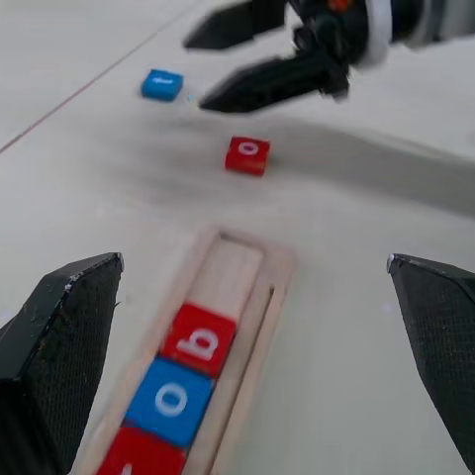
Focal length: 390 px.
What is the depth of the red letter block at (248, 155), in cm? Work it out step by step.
True size: about 2.8 cm
Opposite edges: (228, 151), (266, 159)
Apparent size = sqrt((266 - 228)^2 + (159 - 151)^2) = 39 px
Depth = focal length * true size / apparent size = 390 * 2.8 / 39 = 28.0 cm
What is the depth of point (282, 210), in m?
0.267
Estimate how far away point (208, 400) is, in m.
0.179
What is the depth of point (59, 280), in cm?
7.3
